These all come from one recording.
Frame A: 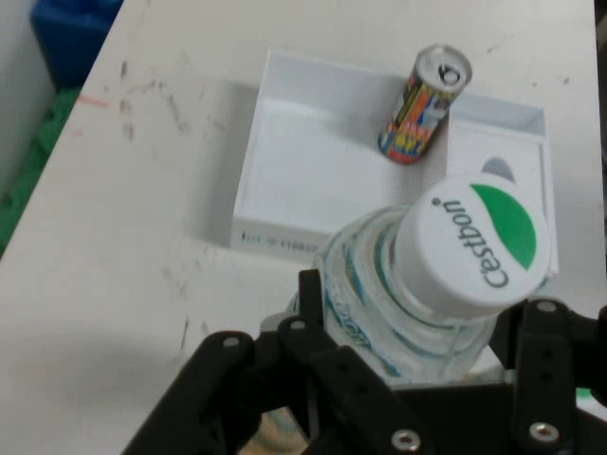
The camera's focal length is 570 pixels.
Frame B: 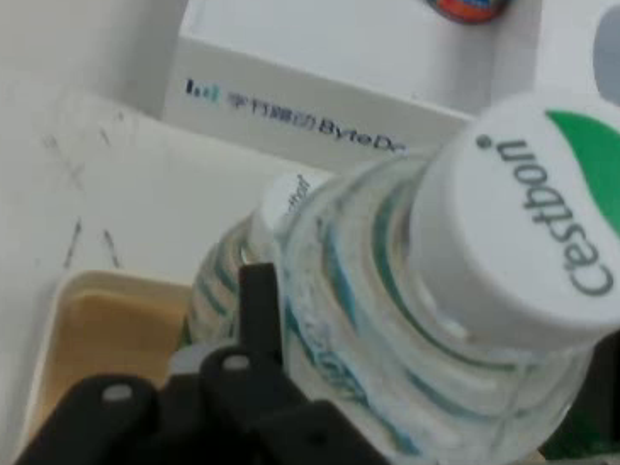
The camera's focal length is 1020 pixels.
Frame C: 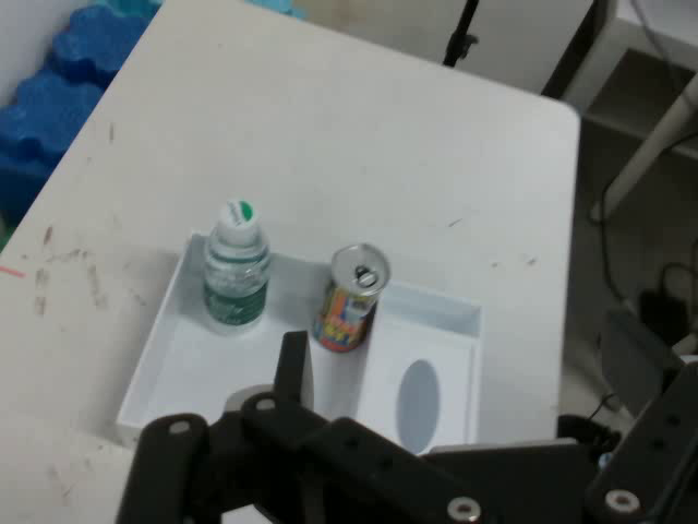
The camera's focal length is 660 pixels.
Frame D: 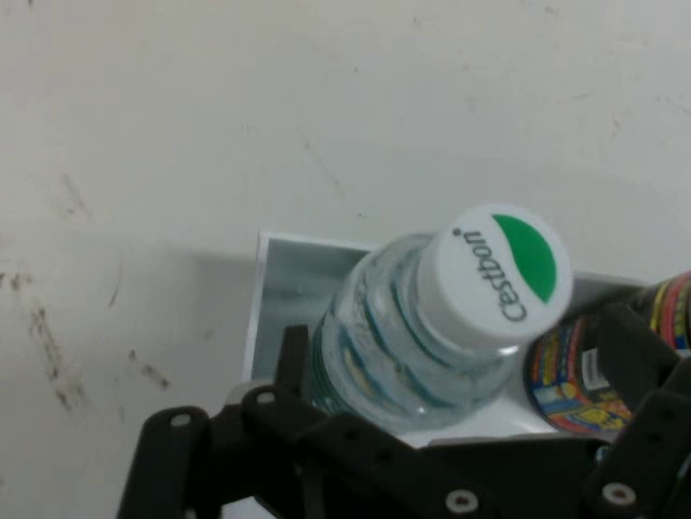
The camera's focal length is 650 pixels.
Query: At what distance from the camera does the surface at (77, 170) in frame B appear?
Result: 22.0 in
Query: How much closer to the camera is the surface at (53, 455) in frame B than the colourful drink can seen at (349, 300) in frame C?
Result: 18.2 in
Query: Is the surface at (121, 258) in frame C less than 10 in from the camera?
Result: No
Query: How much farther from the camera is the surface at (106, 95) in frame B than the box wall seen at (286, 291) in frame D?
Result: 10.8 in
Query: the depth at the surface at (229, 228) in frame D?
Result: 13.1 in
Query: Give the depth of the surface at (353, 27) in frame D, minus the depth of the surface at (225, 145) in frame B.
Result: -8.2 in
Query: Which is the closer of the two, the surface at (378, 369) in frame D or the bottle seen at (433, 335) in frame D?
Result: The bottle seen at (433, 335) in frame D
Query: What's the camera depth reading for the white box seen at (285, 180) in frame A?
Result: 23.9 in
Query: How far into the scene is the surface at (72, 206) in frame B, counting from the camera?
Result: 21.6 in
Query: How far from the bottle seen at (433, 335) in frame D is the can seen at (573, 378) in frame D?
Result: 6.0 in
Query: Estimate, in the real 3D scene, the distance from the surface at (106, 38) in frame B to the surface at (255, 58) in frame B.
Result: 5.0 in
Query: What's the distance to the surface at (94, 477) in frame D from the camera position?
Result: 11.3 in
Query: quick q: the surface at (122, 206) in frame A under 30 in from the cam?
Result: Yes
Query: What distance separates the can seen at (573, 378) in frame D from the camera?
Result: 11.0 in
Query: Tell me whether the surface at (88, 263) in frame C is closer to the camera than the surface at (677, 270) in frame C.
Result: Yes
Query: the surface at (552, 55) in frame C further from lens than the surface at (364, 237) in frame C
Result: Yes
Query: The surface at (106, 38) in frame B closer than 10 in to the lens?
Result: No
